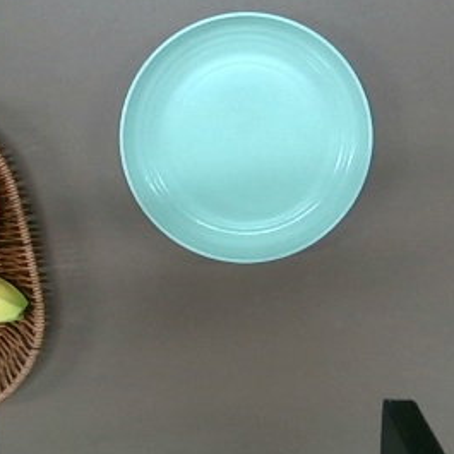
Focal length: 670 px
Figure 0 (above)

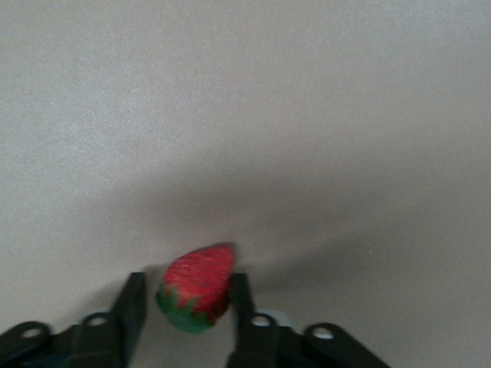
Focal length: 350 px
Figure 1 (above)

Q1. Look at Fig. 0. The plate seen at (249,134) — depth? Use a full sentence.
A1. Measured from the camera, the plate seen at (249,134) is 53.5 cm away.

